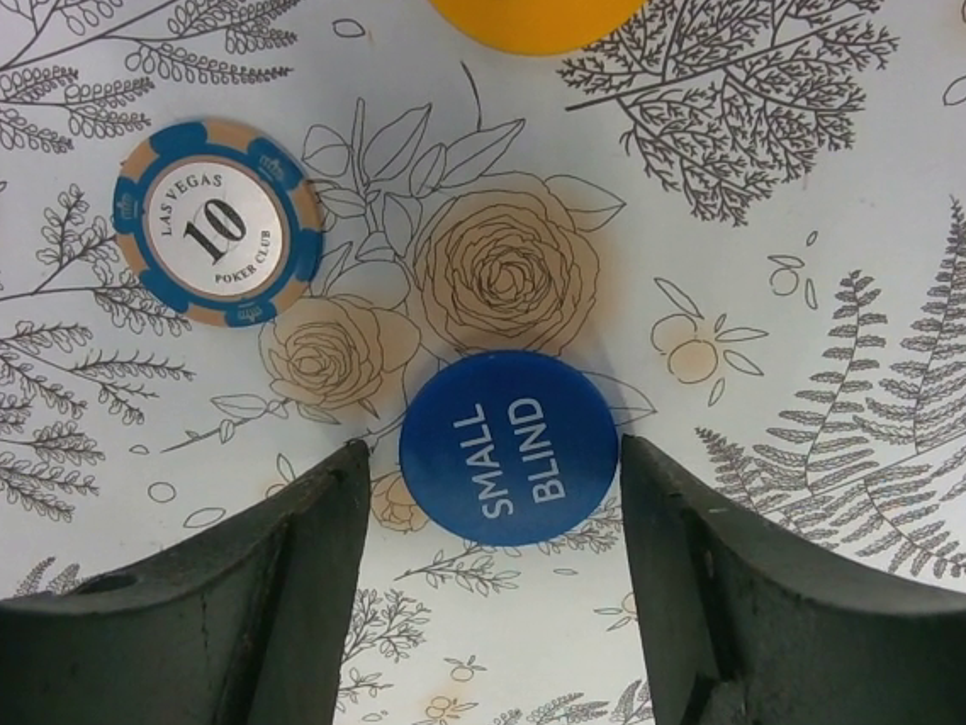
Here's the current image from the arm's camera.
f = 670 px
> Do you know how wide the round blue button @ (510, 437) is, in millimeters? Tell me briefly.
The physical width of the round blue button @ (510, 437) comes out to 46 millimeters.
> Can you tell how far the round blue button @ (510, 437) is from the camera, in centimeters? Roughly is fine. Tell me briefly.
The distance between the lens and the round blue button @ (510, 437) is 14 centimeters.
